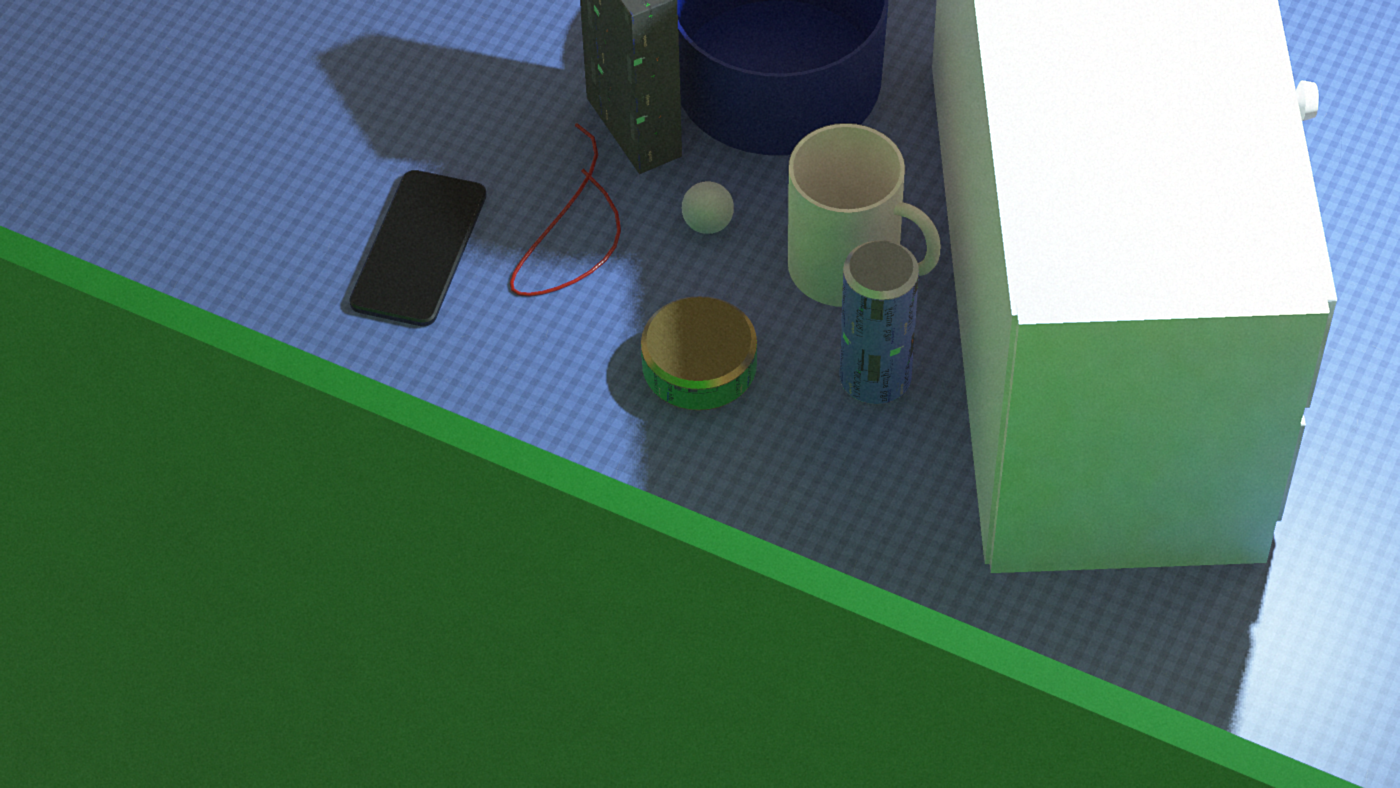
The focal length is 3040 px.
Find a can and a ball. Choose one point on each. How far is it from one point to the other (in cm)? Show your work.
Can: at (699, 353), depth: about 221.6 cm
Ball: at (707, 207), depth: about 229.6 cm
Gap in the image plane: about 11.2 cm
Depth gap = 229.6 - 221.6 = 8.0 cm
Total distance = sqrt(gap in the image plane^2 + depth gap^2) = sqrt(11.2^2 + 8.0^2) = 13.8 cm
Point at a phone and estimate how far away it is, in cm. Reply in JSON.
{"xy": [418, 248], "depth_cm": 231.2}
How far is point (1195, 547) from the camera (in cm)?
212.4
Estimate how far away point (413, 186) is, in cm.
234.8
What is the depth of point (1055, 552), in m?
2.123
